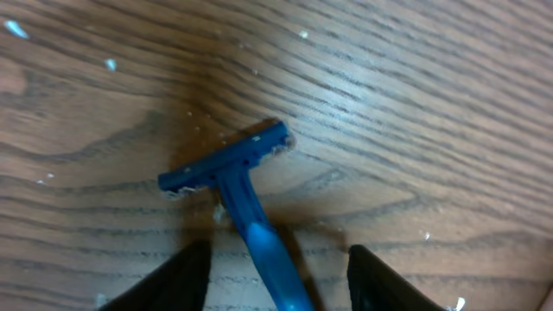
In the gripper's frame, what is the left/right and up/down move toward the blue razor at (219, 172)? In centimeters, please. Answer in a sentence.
Shift it 1.6 cm left and 3.1 cm up.
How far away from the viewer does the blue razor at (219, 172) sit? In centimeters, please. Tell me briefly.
Around 8.5 cm.
